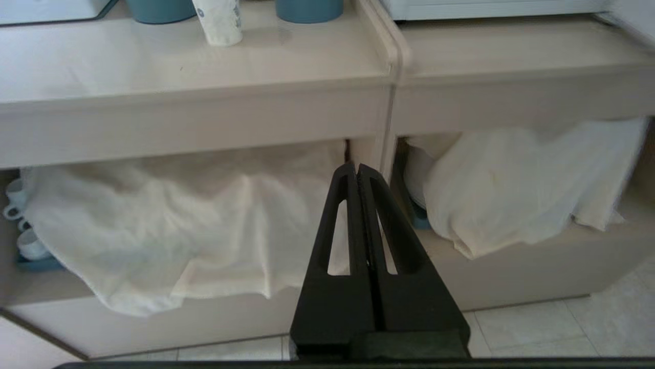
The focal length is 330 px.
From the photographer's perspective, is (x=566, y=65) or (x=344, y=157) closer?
(x=566, y=65)

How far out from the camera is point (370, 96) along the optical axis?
0.452m

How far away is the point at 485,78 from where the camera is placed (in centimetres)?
44.7

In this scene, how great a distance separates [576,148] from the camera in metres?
0.710

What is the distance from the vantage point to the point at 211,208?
70.1cm

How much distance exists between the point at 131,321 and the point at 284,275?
43.1 centimetres

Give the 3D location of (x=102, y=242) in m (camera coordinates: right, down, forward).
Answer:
(-0.499, 0.122, 0.728)

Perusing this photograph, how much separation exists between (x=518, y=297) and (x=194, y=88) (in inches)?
44.06

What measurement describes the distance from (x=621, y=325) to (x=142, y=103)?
1.484 metres

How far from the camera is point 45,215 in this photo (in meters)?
0.704

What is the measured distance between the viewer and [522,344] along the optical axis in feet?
3.443

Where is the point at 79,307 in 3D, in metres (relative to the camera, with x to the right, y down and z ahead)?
(-0.576, 0.277, 0.761)

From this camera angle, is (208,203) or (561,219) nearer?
(208,203)

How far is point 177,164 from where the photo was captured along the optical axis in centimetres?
71.3

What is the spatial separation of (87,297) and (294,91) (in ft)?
2.276

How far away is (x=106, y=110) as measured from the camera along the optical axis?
1.362ft

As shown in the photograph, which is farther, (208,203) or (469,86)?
(208,203)
